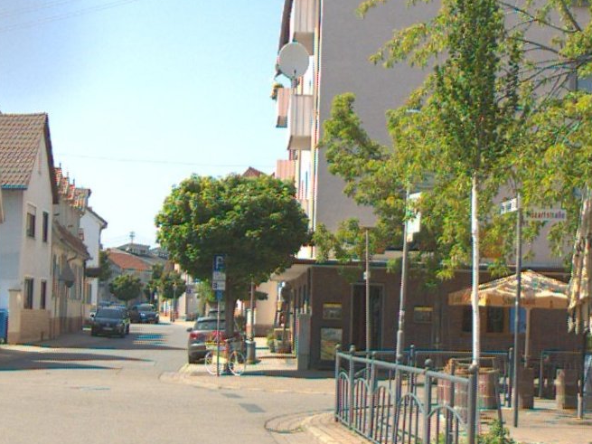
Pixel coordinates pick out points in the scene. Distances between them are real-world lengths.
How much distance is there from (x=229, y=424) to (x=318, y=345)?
65.5 feet

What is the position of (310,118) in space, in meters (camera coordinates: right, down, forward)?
(0.40, -2.81, 41.71)

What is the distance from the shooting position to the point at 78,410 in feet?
71.8

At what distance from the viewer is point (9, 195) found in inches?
2247

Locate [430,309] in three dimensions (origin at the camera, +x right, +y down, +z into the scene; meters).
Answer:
(3.72, 2.33, 40.50)

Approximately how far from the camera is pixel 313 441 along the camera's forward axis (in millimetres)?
18269

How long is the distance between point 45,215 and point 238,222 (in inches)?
1141

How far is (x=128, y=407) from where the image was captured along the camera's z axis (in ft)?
75.1

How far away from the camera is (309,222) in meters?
41.5

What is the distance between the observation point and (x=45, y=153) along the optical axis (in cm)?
6265

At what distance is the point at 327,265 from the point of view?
40.0 meters

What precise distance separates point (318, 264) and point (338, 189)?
2.14m

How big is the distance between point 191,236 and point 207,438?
2035 centimetres

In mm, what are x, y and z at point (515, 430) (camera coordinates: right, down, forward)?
(2706, 2444, 17950)

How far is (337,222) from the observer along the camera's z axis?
133ft

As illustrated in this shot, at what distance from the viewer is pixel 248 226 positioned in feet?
122
